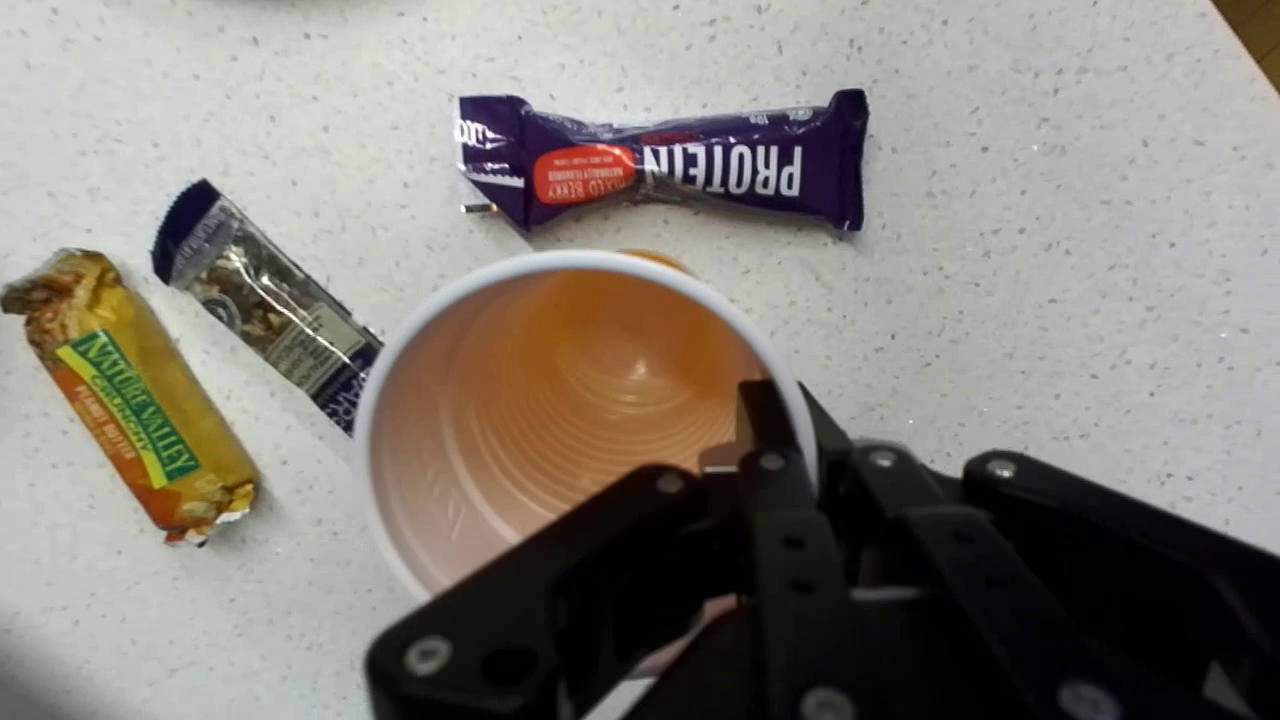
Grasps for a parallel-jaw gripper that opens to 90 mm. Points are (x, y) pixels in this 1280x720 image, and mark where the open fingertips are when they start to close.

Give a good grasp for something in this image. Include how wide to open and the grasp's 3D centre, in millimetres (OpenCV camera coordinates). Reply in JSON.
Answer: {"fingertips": [[660, 94], [662, 221]], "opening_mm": 45, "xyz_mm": [5, -71, 270]}

